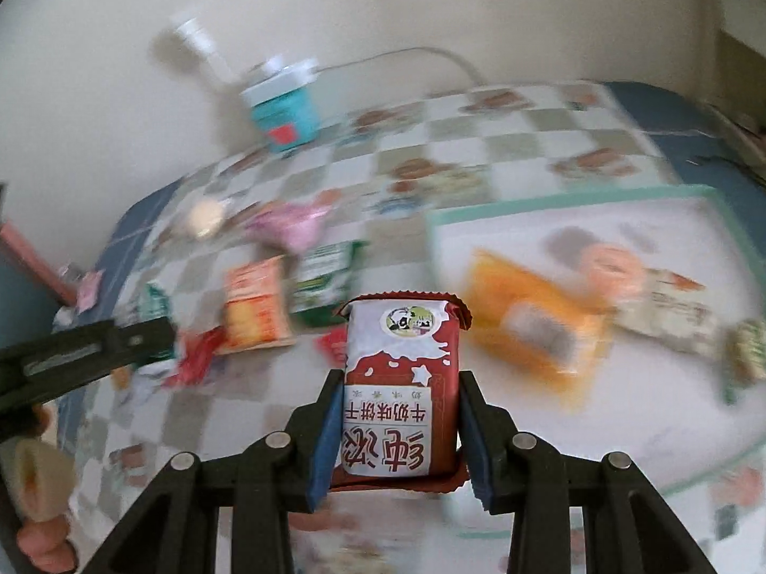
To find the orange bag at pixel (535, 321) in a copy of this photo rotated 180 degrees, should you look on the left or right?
left
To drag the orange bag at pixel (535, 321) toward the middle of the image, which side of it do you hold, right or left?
left
